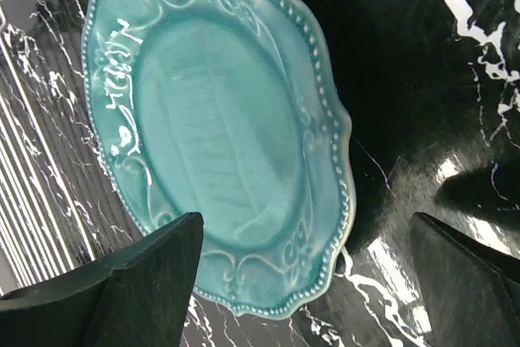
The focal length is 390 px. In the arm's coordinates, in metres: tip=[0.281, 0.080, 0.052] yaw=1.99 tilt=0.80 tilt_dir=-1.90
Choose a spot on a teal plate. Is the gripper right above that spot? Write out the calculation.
Teal plate: at (219, 117)
Spot straight below the gripper: (330, 206)
Offset right in the image ≈ -0.081 m
Offset up in the image ≈ 0.025 m
Image right, in the arm's axes = (cos(yaw), sin(yaw)) = (cos(1.99), sin(1.99)) = (-0.407, 0.913)
Image up, in the arm's axes = (-sin(yaw), cos(yaw)) = (-0.913, -0.407)
Move = offset right * image right + offset up * image up = -0.081 * (-0.407, 0.913) + 0.025 * (-0.913, -0.407) = (0.010, -0.084) m
New position = tip + move = (0.281, 0.080) + (0.010, -0.084) = (0.291, -0.004) m
Length of the move = sqrt(0.010^2 + (-0.084)^2) = 0.085 m
Lined up (within 0.02 m)? 0.085 >= 0.02, so no
